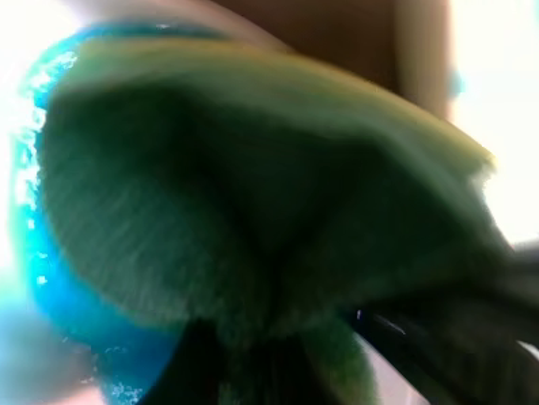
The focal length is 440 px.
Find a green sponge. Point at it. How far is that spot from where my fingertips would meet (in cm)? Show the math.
Where the fingertips would meet: pixel (239, 320), depth ≈ 9.5 cm
Green sponge: pixel (262, 196), depth ≈ 9.4 cm
Forward = object depth − fingertip depth = 9.4 − 9.5 = -0.1 cm
Right of the fingertips ≈ 0.5 cm
Down from the fingertips ≈ -2.7 cm
Total distance = √(forward² + right² + down²) = √((-0.1)² + 0.5² + (-2.7)²) = 2.7 cm
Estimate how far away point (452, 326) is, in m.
0.093
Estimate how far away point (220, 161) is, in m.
0.095
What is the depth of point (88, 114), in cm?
9.7
